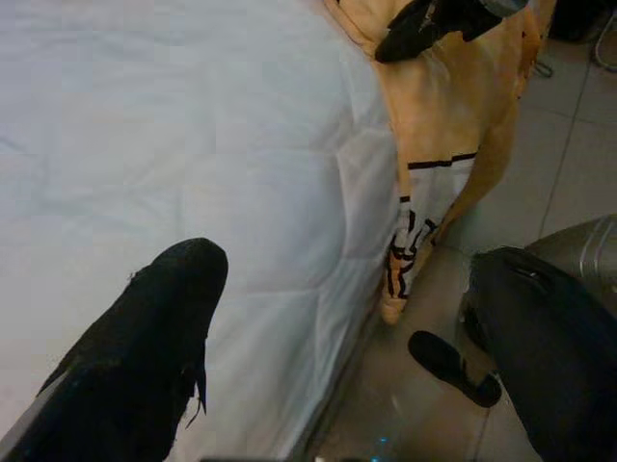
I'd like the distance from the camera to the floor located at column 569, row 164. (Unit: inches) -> It's about 38.7 inches away.
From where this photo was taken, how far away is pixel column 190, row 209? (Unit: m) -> The depth is 0.266 meters.
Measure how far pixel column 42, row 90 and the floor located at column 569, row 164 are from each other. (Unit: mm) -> Around 1085 millimeters.
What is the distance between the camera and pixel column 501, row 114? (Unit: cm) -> I'd say 49.3 centimeters.
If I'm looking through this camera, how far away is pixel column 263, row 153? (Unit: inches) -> 11.5 inches, roughly.
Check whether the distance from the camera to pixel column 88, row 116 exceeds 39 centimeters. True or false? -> false
